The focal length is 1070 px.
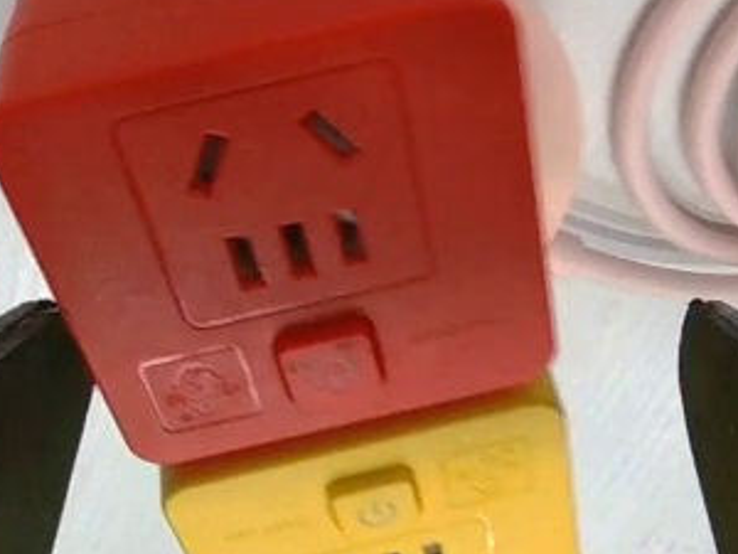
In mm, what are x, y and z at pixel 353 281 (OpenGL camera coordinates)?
(-2, 0, -137)

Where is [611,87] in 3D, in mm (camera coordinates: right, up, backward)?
(53, 42, -234)

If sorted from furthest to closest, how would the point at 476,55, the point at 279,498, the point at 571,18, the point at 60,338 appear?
the point at 571,18 → the point at 279,498 → the point at 60,338 → the point at 476,55

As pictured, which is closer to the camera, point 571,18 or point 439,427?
point 439,427

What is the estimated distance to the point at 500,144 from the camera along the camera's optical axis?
12.7cm

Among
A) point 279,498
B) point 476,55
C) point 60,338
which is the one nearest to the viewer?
point 476,55

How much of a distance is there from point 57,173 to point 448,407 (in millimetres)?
67

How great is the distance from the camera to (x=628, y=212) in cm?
25.8

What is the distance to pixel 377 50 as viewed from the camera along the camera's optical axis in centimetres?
11.8

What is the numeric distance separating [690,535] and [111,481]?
179 millimetres

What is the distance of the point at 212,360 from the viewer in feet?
0.467

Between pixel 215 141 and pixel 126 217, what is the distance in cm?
1.4

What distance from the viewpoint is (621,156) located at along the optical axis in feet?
0.797

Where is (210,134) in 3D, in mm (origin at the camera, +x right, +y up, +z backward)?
(-18, 16, -121)

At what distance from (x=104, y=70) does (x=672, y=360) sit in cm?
21.1

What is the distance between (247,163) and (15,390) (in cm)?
3.7

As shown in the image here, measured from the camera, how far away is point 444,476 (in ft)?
0.536

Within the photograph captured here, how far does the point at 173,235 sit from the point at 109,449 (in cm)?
16.9

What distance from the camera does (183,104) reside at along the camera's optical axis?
0.388ft

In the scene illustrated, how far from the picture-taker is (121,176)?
123 millimetres

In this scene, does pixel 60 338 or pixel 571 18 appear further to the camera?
pixel 571 18

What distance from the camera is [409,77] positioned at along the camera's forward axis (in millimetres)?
120

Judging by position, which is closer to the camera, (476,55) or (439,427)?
(476,55)
